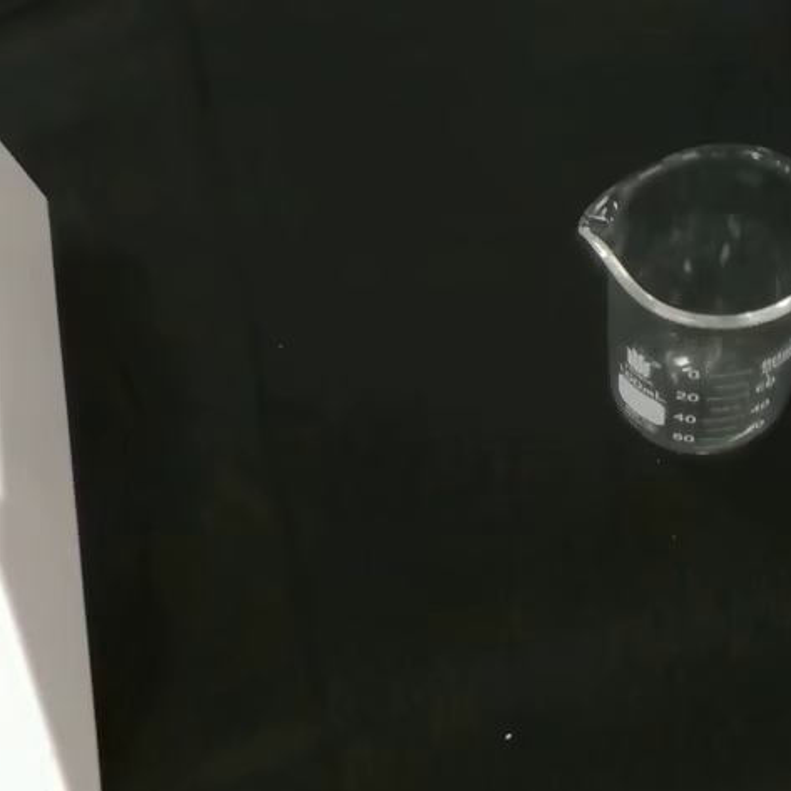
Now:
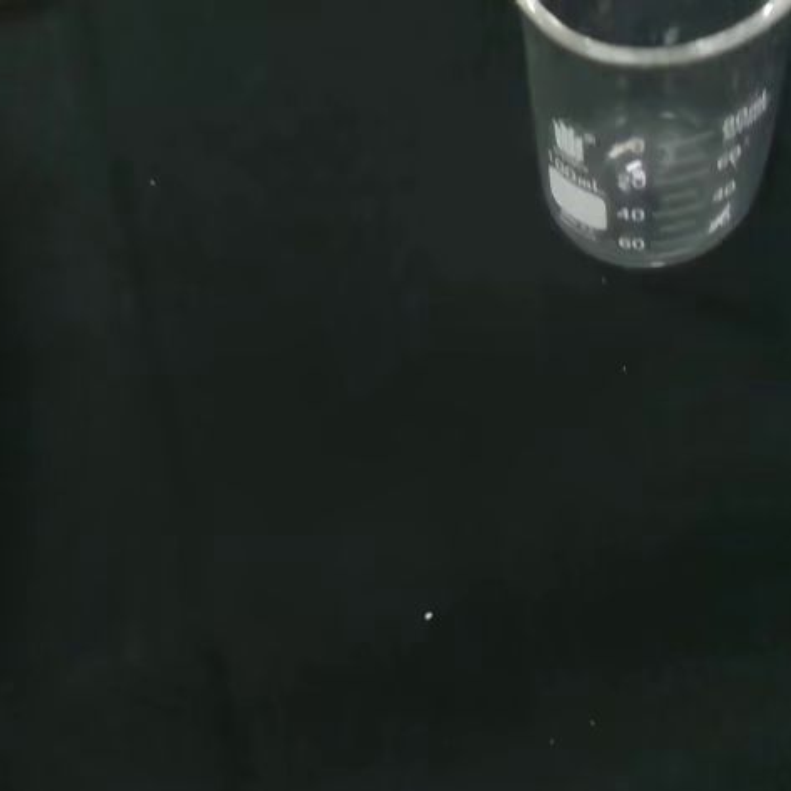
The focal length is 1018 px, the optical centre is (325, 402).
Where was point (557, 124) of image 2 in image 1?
[630, 350]
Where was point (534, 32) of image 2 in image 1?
[617, 288]
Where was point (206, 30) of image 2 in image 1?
[328, 225]
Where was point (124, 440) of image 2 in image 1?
[253, 567]
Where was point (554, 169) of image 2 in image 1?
[623, 377]
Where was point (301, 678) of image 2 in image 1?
[401, 782]
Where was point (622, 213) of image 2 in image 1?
[678, 416]
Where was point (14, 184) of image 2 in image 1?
[163, 342]
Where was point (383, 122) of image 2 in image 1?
[476, 314]
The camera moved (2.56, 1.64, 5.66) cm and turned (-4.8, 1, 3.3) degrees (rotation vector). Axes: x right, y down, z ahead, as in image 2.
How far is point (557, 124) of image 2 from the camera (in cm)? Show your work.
Same point in image 1: (630, 350)
Lens distortion: small
With the camera's turn undone = (630, 350) rotated by (4.8, -1, -3.3) degrees = (607, 247)
Shift in y = 247 - 124 = 123 px
Pixels from centre = 247 - 402 = -155 px
Depth = (focal length * move down - pixels from centre * move ahead) / shift = (1018 * 1.64 - (-155) * 5.66) / 123 = (1669.52 - (-877.3)) / 123 = 2546.82 / 123 = 20.7 cm
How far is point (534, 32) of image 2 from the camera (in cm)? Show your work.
Same point in image 1: (617, 288)
Lens distortion: small
With the camera's turn undone = (617, 288) rotated by (4.8, -1, -3.3) degrees = (592, 185)
Shift in y = 185 - 32 = 153 px
Pixels from centre = 185 - 402 = -217 px
Depth = (focal length * move down - pixels from centre * move ahead) / shift = (1018 * 1.64 - (-217) * 5.66) / 153 = (1669.52 - (-1228.22)) / 153 = 2897.74 / 153 = 18.9 cm
